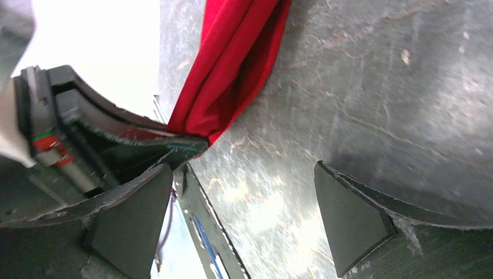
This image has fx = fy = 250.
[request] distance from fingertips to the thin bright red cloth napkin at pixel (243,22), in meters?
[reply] 0.093 meters
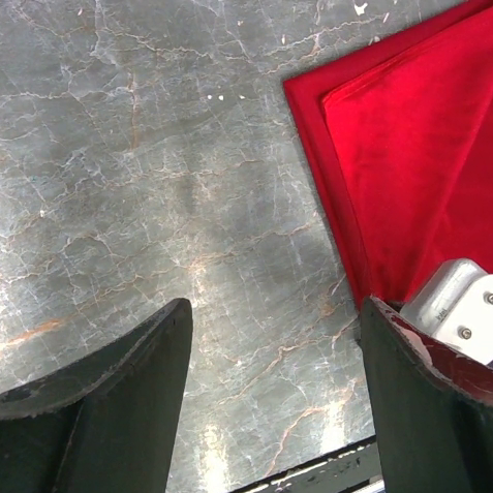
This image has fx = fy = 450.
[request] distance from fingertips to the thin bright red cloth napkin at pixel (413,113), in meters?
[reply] 0.246 meters
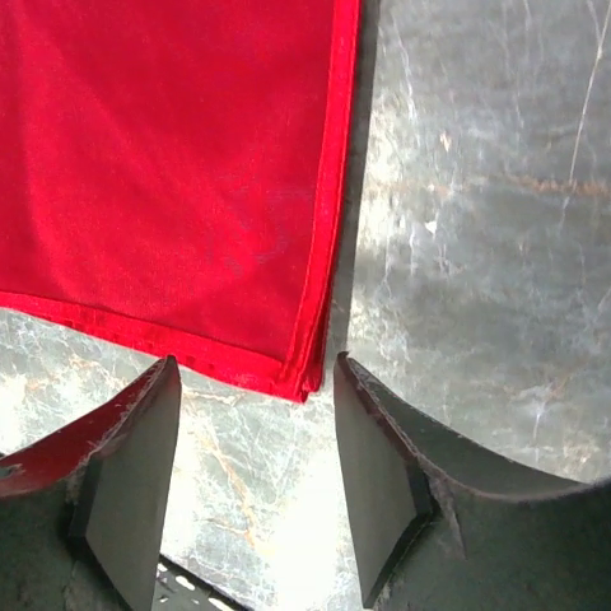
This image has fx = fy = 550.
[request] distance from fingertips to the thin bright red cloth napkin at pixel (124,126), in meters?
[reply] 0.116 meters
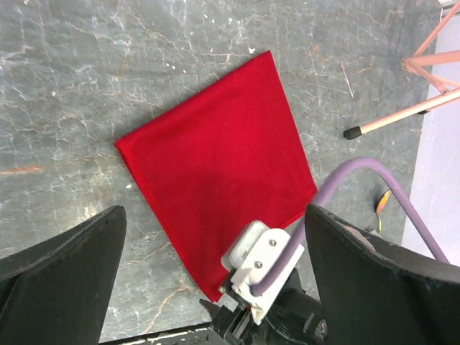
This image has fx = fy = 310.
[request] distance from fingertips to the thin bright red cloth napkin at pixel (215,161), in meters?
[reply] 0.224 meters
